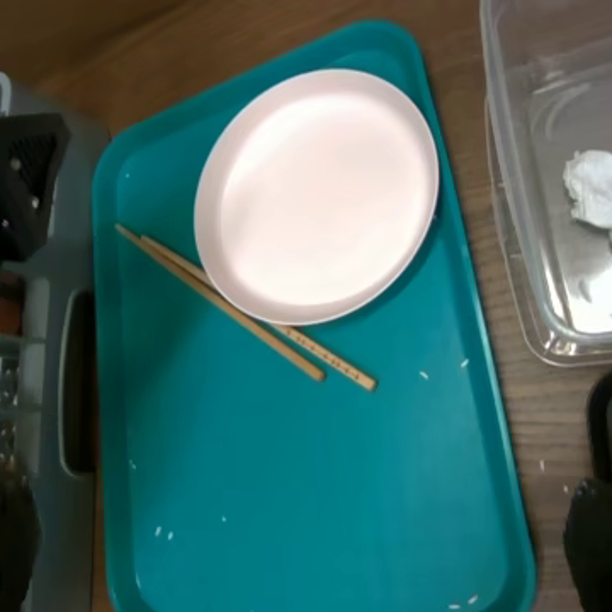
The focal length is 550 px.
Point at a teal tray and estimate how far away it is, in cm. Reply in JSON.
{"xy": [310, 495], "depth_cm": 36.6}
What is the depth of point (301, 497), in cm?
36.8
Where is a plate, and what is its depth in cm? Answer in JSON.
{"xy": [322, 170], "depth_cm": 40.4}
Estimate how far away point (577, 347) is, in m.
0.313
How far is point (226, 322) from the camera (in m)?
0.421
